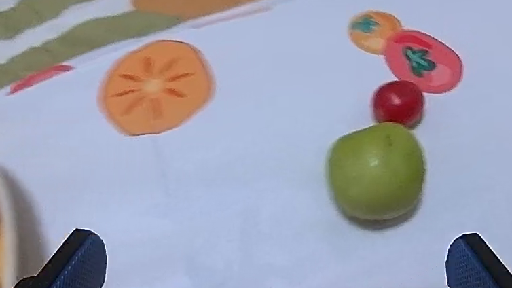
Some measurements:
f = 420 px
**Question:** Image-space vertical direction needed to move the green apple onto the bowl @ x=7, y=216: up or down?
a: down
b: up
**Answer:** a

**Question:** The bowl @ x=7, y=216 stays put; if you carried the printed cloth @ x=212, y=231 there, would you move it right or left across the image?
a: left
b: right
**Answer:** a

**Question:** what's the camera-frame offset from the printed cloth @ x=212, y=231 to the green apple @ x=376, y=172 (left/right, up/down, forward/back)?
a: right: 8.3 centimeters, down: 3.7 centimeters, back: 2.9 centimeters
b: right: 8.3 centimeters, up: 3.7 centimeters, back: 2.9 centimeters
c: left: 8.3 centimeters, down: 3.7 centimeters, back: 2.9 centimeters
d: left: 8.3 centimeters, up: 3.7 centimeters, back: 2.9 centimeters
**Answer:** b

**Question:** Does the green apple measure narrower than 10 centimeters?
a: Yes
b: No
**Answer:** a

